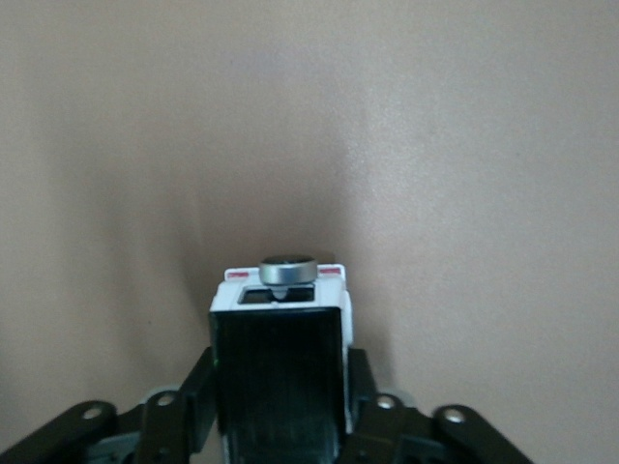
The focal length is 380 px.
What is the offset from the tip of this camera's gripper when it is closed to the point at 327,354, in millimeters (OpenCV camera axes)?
(16, -21, -43)

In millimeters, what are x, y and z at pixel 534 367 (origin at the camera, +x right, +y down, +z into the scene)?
(102, 62, 170)

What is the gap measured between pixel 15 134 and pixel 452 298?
0.672 feet

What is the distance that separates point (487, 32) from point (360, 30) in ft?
0.175

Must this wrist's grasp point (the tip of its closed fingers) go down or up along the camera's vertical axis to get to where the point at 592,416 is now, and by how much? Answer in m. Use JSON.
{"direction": "down", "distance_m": 0.025}

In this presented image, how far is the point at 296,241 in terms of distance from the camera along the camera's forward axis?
0.165 meters

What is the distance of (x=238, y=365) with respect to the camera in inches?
4.80

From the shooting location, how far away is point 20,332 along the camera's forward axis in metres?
0.171

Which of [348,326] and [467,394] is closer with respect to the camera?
[348,326]

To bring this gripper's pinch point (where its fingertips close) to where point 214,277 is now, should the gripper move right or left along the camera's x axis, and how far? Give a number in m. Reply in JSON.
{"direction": "left", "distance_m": 0.033}

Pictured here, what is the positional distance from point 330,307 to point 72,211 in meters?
0.125

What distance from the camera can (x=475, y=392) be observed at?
0.172 m

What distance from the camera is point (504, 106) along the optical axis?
0.158 meters

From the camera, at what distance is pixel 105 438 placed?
0.104 meters

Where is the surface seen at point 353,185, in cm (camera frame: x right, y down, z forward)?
(1.8, -2.1, 16.2)

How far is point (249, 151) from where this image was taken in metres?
0.161

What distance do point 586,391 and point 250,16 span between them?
0.224 meters

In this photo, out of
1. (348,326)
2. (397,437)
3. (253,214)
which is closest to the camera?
(397,437)

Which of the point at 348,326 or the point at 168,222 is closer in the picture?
the point at 348,326

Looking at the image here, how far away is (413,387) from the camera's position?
172mm

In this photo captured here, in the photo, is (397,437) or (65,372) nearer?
(397,437)

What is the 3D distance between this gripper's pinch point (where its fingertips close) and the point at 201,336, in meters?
0.042

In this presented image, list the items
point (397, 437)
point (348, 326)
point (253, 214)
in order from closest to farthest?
point (397, 437) → point (348, 326) → point (253, 214)

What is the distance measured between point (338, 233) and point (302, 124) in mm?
49

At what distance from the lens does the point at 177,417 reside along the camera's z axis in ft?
0.356

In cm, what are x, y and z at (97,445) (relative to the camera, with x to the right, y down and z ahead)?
(-5.8, 5.8, 10.1)

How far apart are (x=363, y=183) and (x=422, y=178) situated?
0.026 metres
